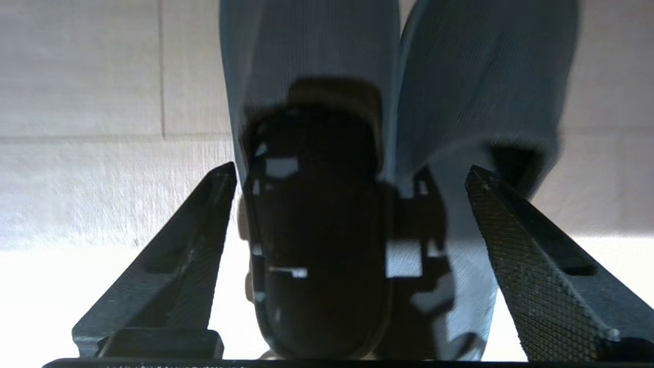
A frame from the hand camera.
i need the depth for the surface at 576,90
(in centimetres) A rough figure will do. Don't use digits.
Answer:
twenty-one centimetres
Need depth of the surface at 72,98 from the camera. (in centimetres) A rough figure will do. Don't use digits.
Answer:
nineteen centimetres
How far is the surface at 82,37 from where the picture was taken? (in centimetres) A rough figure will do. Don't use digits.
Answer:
nineteen centimetres
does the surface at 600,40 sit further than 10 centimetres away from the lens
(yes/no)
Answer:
yes
